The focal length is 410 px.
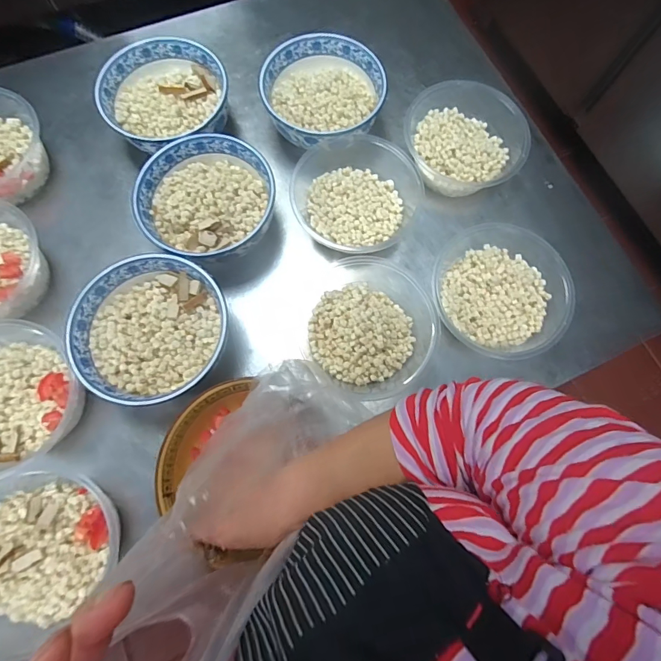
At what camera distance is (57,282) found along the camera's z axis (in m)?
0.56

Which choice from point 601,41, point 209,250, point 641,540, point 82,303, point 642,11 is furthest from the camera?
point 601,41

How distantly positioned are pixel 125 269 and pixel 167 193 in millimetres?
118

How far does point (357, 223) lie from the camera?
1.749ft

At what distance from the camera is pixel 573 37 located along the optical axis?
1.22 meters

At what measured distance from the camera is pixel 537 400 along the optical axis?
27.0 cm

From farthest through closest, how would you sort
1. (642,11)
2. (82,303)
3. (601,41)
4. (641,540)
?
(601,41)
(642,11)
(82,303)
(641,540)

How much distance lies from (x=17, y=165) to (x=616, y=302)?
2.748ft

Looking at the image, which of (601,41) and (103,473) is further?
(601,41)

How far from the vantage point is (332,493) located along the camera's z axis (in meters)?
0.34

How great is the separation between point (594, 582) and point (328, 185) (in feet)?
1.62

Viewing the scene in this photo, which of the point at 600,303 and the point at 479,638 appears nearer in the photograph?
the point at 479,638

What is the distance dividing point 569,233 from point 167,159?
22.67 inches

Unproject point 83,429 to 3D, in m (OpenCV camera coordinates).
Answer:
(-0.291, 0.115, 0.503)

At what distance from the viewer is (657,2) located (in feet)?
3.22

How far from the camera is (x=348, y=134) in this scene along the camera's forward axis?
0.54 metres

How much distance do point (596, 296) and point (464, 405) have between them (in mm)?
396

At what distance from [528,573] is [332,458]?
0.18 meters

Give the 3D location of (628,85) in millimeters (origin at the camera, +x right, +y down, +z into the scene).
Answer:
(881, -725, 1128)

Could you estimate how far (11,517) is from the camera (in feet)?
1.45

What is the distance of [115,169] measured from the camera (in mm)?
603

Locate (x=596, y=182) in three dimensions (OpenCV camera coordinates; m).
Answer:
(0.936, -0.520, 1.368)

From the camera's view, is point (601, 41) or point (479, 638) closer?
point (479, 638)
